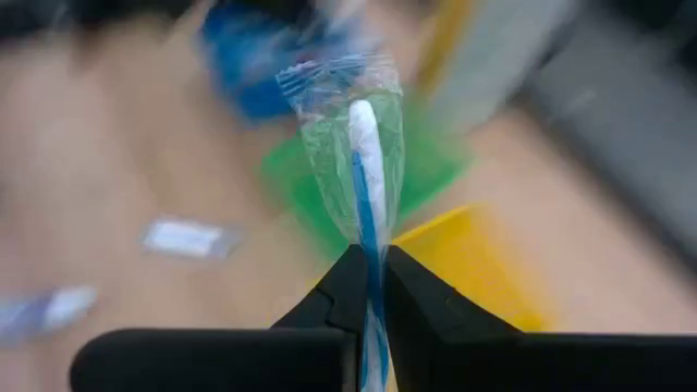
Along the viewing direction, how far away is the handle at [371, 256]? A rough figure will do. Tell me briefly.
9 cm from the camera.
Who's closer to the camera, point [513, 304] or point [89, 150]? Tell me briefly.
Point [513, 304].
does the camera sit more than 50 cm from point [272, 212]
Nope
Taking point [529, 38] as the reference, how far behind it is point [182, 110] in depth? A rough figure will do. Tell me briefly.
Roughly 9 cm.
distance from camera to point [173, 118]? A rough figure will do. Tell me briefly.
Its depth is about 38 cm.
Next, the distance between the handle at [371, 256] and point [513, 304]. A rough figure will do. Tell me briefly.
It comes to 25 cm.
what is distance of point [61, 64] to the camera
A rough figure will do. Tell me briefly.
It's 40 cm away.
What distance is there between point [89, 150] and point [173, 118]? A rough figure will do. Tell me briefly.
Close to 9 cm.
